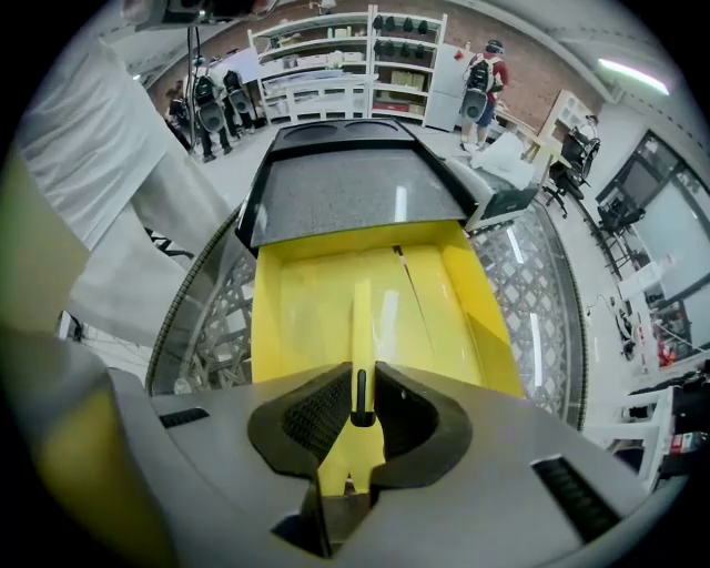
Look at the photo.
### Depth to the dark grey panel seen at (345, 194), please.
Around 14 cm.

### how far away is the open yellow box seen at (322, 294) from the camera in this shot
Looks like 16 cm.

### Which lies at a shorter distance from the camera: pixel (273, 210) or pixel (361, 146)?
pixel (273, 210)

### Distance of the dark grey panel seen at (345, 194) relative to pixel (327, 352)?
That's roughly 14 cm.

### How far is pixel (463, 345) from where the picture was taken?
I'd say 15 cm.

